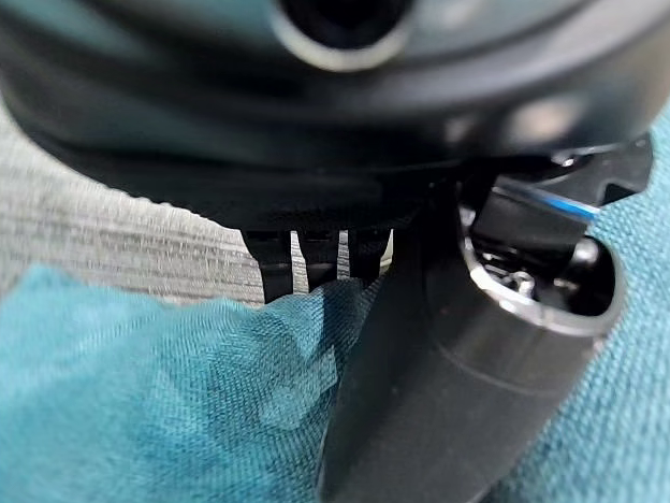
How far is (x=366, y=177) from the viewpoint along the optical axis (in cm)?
6.6

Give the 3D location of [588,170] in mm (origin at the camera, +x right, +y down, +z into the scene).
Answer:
(49, -16, 61)

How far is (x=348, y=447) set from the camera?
0.08 metres

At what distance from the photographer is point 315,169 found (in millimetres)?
63

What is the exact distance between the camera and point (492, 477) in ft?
0.23

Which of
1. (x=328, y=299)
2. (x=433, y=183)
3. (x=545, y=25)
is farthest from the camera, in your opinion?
(x=328, y=299)

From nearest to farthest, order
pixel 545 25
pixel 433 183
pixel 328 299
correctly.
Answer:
pixel 545 25
pixel 433 183
pixel 328 299

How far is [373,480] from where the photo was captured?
0.08m

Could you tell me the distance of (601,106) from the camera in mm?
52

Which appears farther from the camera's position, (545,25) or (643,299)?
(643,299)

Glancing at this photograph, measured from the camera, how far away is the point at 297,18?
47 mm

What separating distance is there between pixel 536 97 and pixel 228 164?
5.4cm

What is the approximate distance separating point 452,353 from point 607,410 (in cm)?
3.1

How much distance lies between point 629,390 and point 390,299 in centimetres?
5.2

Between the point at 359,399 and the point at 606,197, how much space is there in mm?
70

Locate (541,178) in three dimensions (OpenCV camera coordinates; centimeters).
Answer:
(3.9, -1.4, 6.0)

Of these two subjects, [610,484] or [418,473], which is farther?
[418,473]

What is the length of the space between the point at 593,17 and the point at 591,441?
0.07 metres

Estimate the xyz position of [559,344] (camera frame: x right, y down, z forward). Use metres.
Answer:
(0.038, 0.015, 0.052)

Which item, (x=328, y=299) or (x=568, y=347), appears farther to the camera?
(x=328, y=299)

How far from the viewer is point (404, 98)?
0.05 m

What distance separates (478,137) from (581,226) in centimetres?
2.6

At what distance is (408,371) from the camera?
0.07m
